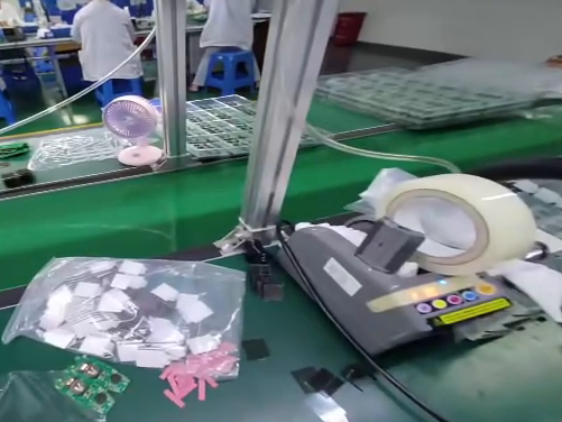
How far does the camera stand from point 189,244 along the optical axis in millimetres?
1020

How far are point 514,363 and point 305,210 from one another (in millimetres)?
567

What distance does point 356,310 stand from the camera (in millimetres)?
435

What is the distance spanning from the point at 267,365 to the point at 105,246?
71.5 centimetres

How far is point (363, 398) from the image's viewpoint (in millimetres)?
416

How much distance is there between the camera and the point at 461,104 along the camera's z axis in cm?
124.5

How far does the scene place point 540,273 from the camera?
0.450m

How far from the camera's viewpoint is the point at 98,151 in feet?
2.699

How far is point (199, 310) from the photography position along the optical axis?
450 millimetres

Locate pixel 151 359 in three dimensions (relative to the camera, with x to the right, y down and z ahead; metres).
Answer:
(-0.142, 0.224, 0.376)

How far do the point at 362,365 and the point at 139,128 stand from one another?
0.645m

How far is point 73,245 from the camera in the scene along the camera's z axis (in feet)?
2.952

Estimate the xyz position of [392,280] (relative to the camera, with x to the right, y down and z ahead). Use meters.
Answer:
(0.101, 0.092, 0.403)

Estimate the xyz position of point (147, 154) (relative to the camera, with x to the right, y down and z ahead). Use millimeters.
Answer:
(-301, -177, 775)

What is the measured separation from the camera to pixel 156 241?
0.979 m
